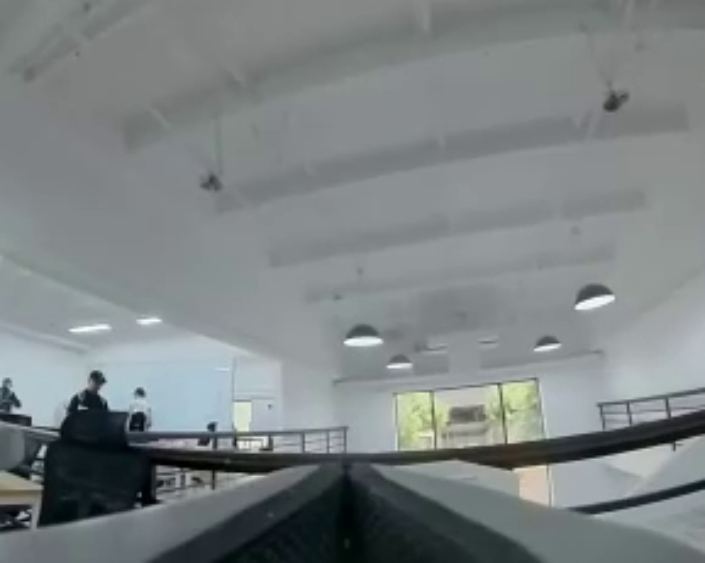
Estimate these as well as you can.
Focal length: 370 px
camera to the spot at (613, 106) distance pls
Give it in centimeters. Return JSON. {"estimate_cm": 202.6}
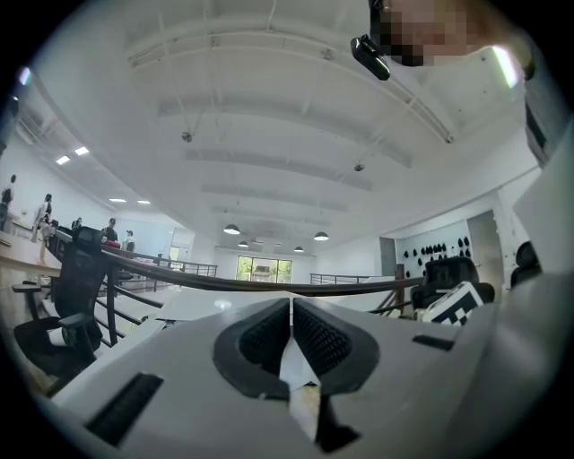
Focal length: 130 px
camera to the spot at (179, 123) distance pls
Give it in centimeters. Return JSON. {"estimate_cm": 188.4}
